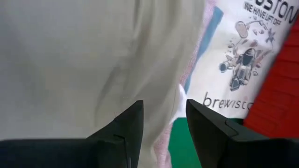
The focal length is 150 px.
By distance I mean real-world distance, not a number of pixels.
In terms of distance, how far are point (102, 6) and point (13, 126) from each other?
7.12 inches

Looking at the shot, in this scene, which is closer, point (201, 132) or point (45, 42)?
point (201, 132)

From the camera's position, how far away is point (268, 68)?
0.354 metres

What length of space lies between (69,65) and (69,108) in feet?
0.191

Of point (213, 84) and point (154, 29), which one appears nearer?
point (154, 29)

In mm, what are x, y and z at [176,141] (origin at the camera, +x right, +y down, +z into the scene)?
(55, 117, 307)

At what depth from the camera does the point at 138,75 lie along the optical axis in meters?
0.217

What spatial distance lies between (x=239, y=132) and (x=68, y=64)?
189 millimetres

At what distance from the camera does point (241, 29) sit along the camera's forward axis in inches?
11.03

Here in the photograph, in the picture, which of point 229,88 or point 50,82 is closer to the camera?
point 50,82

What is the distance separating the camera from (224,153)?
0.061 meters

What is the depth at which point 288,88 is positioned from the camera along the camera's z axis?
11.86 inches

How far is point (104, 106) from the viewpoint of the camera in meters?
0.220

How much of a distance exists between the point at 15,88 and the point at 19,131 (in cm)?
5.6

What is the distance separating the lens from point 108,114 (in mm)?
226

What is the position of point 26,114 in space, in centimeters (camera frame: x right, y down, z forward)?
(-15.0, 3.7, 18.2)

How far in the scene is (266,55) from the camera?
1.098 feet
